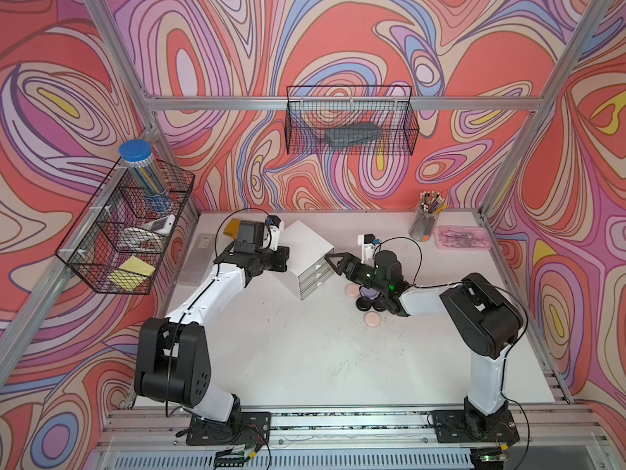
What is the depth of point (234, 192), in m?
1.187
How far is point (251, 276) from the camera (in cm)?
65.0
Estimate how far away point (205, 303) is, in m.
0.510
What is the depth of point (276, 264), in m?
0.799
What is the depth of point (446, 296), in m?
0.554
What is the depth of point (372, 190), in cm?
119.2
